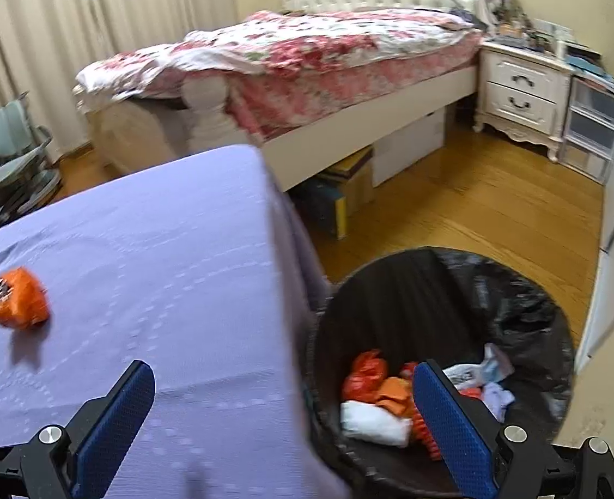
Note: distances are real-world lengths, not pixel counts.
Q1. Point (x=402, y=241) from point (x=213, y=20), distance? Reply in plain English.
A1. Taking depth into account, point (x=402, y=241) and point (x=213, y=20) are 2.964 m apart.

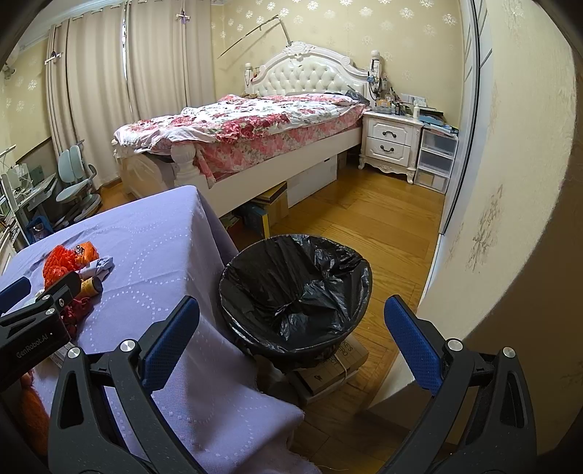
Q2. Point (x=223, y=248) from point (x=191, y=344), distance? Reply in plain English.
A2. Taking depth into account, point (x=223, y=248) and point (x=191, y=344) are 0.351 m apart.

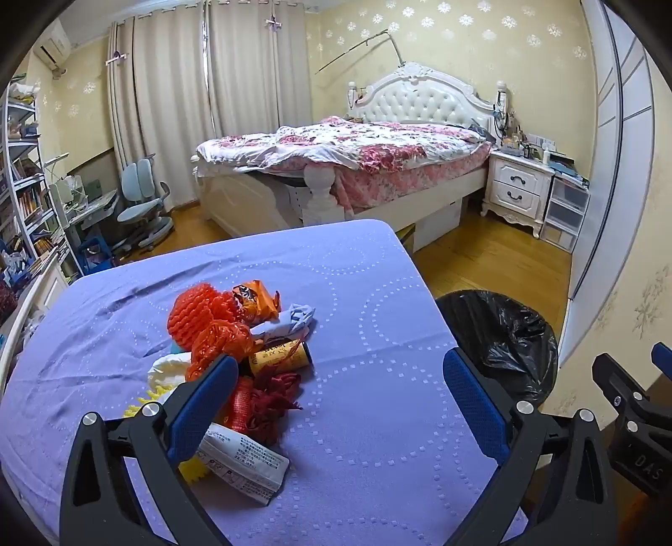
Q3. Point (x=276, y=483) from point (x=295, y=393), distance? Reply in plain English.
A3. Taking depth into account, point (x=276, y=483) and point (x=295, y=393) are 0.079 m apart.

